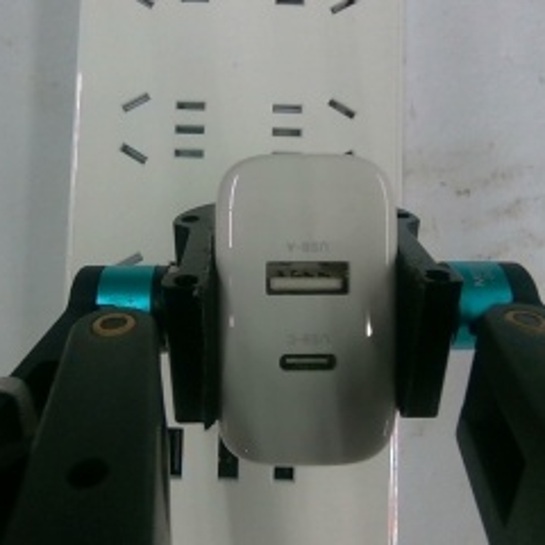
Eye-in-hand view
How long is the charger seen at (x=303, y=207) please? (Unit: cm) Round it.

6

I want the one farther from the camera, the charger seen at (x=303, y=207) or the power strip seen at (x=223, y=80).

power strip

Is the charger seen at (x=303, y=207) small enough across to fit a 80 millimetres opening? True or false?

true

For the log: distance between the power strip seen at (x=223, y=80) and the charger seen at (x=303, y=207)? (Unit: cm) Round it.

6

